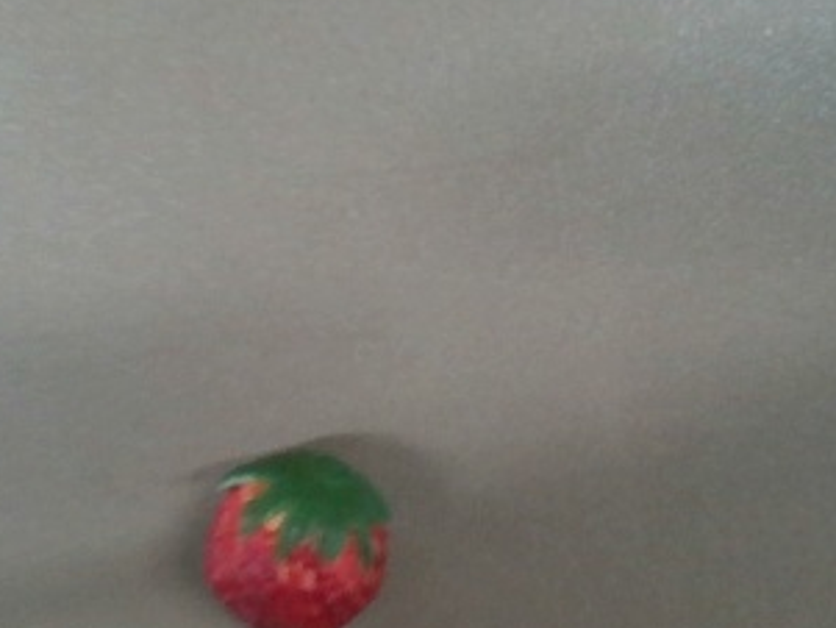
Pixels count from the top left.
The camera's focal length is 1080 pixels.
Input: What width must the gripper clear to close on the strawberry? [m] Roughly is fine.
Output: 0.03 m
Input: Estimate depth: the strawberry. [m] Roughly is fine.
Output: 0.17 m
